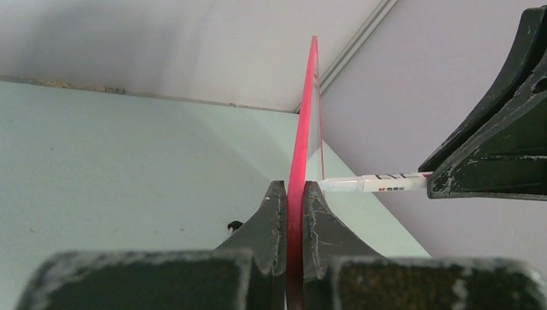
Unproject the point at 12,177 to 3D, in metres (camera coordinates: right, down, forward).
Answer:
(-0.243, 0.021, 0.351)

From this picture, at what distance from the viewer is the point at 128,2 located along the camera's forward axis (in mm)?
479

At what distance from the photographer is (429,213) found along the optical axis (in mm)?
846

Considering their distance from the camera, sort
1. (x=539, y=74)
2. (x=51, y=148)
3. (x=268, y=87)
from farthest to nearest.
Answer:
1. (x=268, y=87)
2. (x=51, y=148)
3. (x=539, y=74)

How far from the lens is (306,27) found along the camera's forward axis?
0.754 m

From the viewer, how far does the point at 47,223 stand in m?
0.336

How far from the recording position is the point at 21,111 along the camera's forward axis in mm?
416

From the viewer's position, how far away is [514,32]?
727 mm

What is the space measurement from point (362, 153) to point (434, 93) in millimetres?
238

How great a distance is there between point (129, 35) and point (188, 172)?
0.212 meters

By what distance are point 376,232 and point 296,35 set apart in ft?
1.477

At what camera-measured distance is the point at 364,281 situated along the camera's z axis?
0.033 meters

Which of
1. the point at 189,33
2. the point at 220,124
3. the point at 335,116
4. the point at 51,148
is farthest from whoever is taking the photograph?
the point at 335,116

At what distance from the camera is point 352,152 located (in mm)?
950

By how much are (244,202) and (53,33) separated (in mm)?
329

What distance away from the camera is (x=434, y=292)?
0.105 ft

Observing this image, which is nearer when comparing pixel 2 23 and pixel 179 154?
pixel 2 23

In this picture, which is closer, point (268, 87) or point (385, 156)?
point (268, 87)

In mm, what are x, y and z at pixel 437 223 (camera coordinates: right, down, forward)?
(399, 168, 837)

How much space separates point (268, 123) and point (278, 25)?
0.219m

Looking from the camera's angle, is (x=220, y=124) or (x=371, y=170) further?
(x=371, y=170)

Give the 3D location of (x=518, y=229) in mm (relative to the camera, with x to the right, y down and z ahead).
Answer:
(543, 166, 741)

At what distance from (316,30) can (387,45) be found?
22.0cm
